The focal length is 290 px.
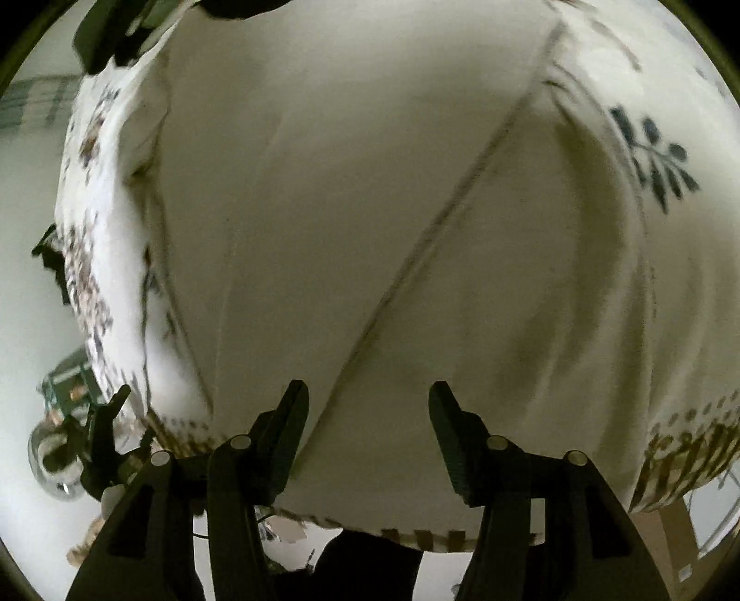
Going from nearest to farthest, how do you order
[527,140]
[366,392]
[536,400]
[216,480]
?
1. [216,480]
2. [527,140]
3. [536,400]
4. [366,392]

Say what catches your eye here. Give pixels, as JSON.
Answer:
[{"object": "brown striped hem", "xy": [669, 469]}]

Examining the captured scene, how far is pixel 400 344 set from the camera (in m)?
0.143

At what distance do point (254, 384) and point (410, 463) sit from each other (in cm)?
11.7

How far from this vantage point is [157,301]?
8.36 inches

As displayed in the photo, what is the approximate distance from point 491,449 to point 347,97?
0.158 metres

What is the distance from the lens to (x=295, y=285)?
15.3 centimetres

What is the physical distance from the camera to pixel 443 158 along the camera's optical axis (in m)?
0.110

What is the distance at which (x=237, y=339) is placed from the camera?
178 millimetres

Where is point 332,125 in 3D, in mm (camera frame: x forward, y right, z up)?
(117, -18, 92)

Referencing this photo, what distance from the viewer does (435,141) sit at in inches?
4.26

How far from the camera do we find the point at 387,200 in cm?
12.4

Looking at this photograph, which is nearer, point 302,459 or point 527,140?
point 527,140

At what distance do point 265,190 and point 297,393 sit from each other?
108 millimetres

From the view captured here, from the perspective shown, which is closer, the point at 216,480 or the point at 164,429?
the point at 216,480

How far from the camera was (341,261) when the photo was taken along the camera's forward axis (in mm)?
141

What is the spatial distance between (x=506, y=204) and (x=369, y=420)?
135 millimetres

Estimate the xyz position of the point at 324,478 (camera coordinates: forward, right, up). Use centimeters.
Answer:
(17.7, -3.1, -11.9)
